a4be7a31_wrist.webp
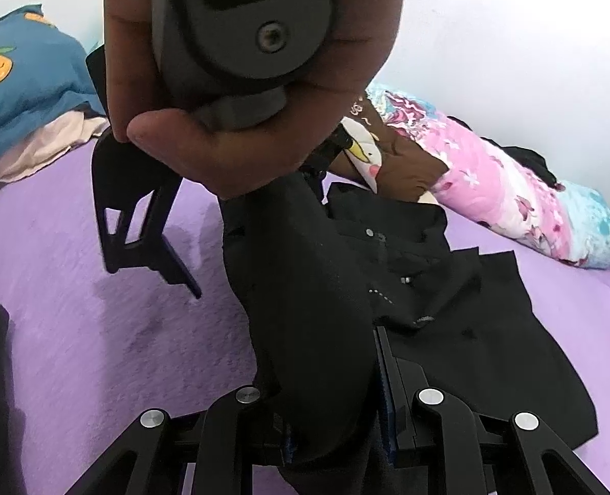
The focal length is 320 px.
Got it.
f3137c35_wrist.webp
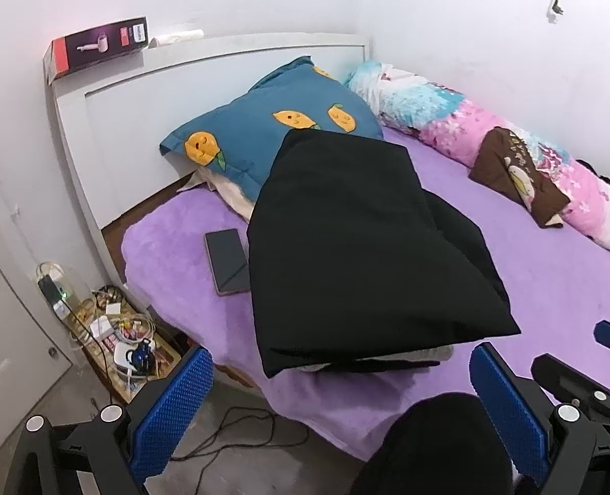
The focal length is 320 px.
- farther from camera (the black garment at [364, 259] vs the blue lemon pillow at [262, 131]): the blue lemon pillow
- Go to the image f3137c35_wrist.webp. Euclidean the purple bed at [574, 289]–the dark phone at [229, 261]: 91.8 centimeters
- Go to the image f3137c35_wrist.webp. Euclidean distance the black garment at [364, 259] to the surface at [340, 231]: 4.8 centimeters
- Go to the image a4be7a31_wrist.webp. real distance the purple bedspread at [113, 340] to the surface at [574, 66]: 153.5 centimeters
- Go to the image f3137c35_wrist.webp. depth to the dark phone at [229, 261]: 61.0 centimeters
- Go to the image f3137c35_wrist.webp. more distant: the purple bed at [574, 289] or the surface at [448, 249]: the purple bed at [574, 289]
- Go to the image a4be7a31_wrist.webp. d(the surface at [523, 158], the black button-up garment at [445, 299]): 95.7 centimeters
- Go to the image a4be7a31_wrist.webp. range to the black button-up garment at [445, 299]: 32.7 centimeters
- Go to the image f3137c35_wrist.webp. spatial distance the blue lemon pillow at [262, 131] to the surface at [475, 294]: 58.2 centimeters
